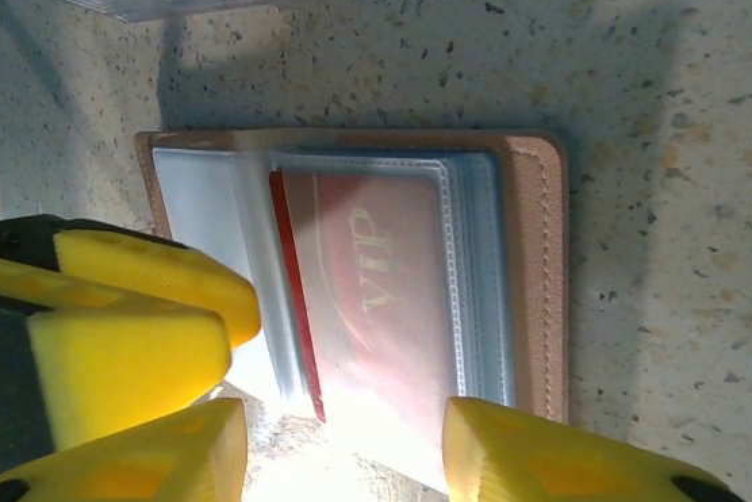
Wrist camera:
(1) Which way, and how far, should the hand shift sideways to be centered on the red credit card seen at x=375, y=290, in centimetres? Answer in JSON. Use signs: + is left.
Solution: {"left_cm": -0.8}
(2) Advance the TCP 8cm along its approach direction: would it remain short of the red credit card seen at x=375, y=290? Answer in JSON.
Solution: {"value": false}
